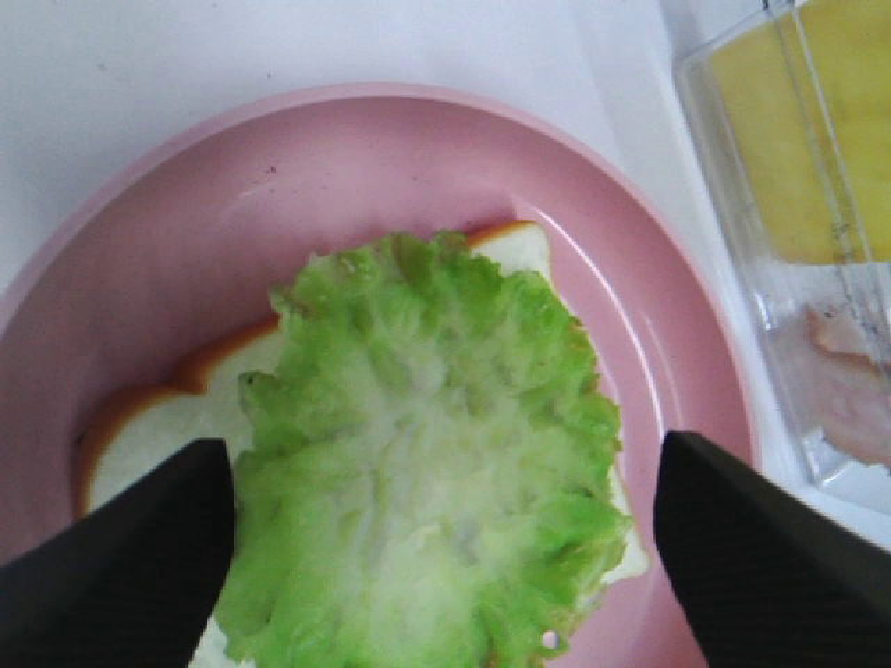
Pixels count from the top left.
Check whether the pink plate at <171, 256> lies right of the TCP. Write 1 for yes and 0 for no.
0
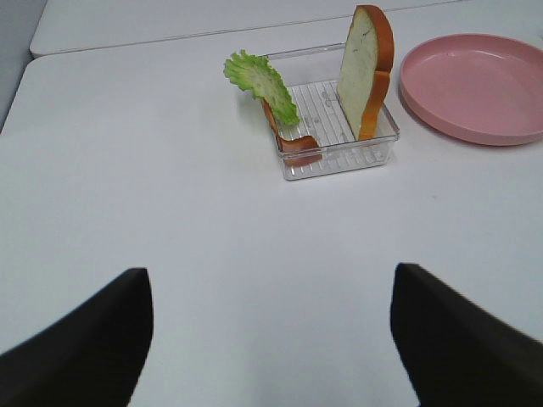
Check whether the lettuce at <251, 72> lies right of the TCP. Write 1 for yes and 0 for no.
0
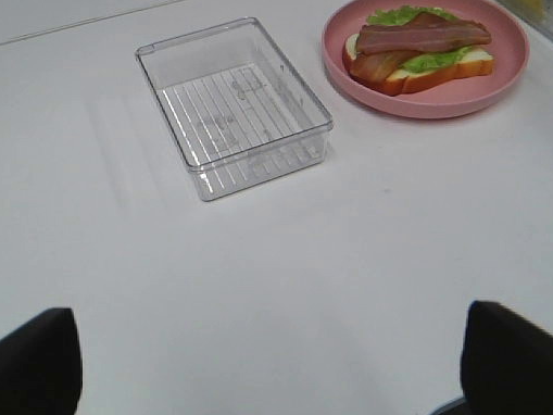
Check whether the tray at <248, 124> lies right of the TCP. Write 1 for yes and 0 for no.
0
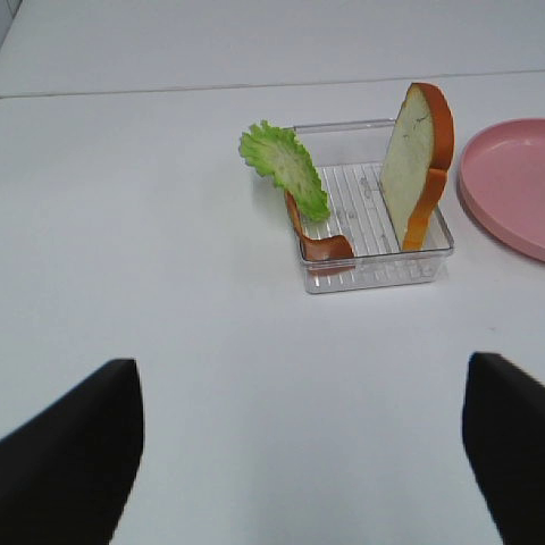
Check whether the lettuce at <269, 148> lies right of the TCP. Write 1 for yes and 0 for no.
0
